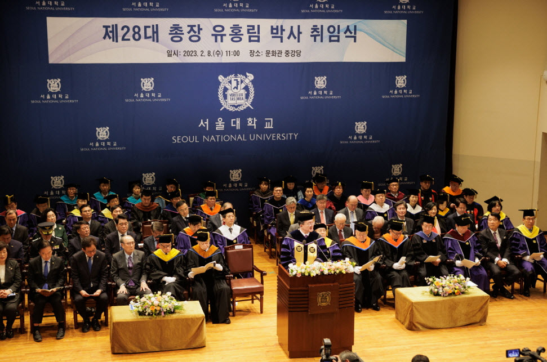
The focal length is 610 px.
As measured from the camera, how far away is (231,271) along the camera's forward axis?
29.6 feet

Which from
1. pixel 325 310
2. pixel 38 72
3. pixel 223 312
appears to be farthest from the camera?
pixel 38 72

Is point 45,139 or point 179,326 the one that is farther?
point 45,139

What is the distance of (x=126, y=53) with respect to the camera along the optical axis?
11.9 m

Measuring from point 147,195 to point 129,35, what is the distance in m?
3.18

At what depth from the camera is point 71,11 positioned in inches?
454

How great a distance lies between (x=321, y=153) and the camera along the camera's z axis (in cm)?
1302

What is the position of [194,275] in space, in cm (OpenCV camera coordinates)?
(-110, 131, 844)

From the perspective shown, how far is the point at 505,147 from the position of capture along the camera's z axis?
516 inches

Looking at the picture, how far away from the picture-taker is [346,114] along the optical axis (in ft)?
42.5

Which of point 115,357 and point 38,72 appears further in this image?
point 38,72

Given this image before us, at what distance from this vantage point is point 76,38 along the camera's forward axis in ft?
38.1

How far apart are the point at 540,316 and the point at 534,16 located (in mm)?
6987

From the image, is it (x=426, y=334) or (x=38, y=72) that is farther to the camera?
(x=38, y=72)

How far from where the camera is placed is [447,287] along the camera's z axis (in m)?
8.05

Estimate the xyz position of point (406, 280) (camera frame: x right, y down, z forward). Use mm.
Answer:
(1988, 1483, 9086)

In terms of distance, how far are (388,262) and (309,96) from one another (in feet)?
15.6

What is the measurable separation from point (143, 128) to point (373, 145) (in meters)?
4.88

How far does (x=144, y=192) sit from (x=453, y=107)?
6.96 m

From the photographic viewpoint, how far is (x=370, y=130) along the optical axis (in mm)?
13086

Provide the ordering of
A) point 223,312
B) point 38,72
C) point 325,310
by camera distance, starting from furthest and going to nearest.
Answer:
point 38,72, point 223,312, point 325,310

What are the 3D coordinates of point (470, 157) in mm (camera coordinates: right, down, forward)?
(4368, -513, 13500)

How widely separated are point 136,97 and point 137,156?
1.18 m
